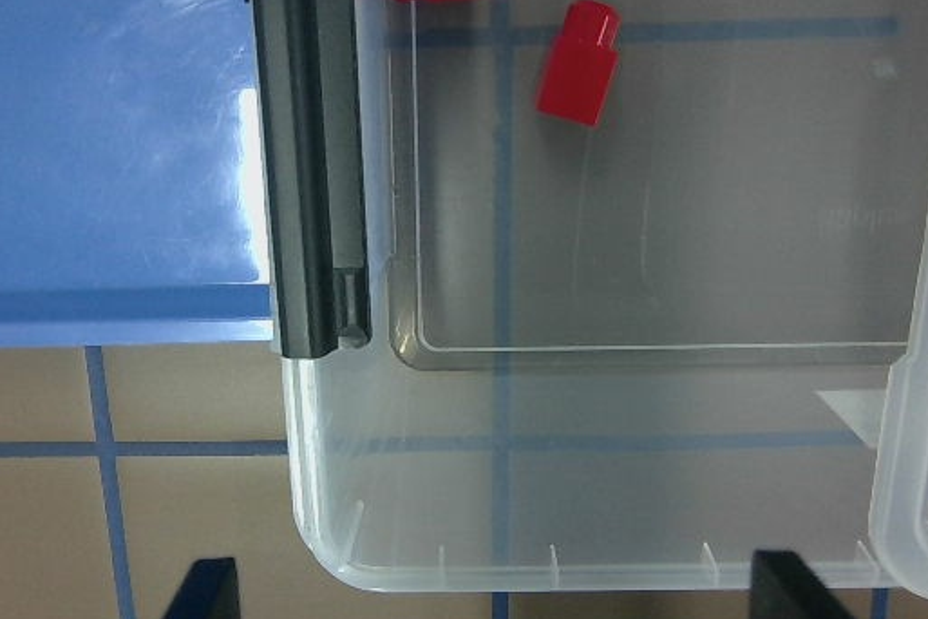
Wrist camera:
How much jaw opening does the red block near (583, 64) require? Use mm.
30 millimetres
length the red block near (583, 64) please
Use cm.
5.5 centimetres
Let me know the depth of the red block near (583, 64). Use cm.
39.9 centimetres
